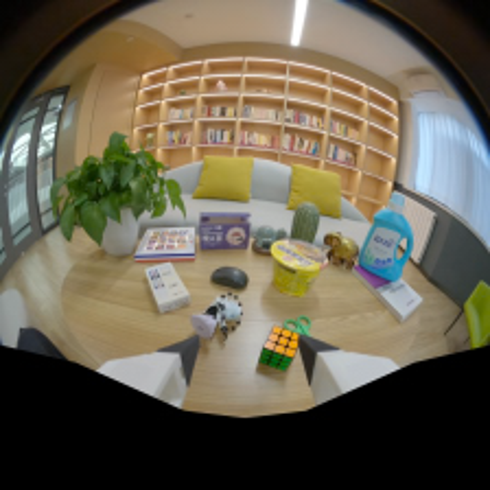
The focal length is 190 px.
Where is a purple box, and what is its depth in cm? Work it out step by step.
Position in the image: (224, 230)
Opposite edges: (200, 230), (248, 230)
Apparent size = 248 - 200 = 48 px
Actual size ~ 15.3 cm
Depth = focal length * actual size / apparent size = 190 * 15.3 / 48 = 60.6 cm
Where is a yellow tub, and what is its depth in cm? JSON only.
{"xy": [298, 267], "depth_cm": 39.6}
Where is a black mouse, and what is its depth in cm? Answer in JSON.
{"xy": [230, 276], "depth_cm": 46.1}
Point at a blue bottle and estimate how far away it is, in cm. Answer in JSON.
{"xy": [386, 243], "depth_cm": 47.2}
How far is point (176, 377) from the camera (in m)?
0.081
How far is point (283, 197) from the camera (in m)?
1.388
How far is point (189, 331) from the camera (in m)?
0.337
